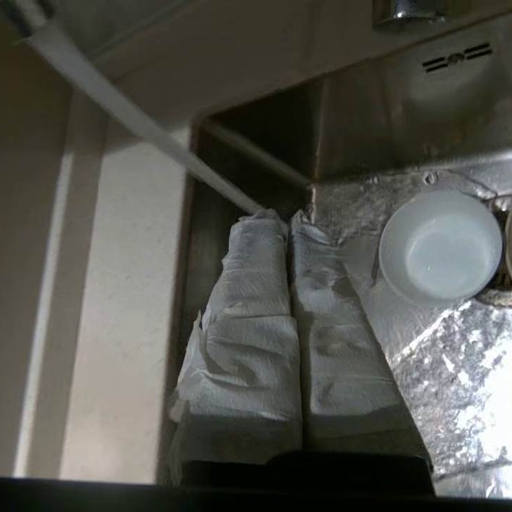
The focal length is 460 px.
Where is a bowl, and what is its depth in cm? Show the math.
Location: (440, 246)
Edge pixels: (435, 190), (444, 303)
Size in pixels = √((444 - 435)² + (303 - 190)²) = 113 px
Real size ≈ 11.4 cm
Depth = focal length × real size / size in pixels = 460 × 11.4 / 113 = 46.4 cm
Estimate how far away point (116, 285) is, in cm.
49.1
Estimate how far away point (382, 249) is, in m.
0.48
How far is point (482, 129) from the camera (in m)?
0.42
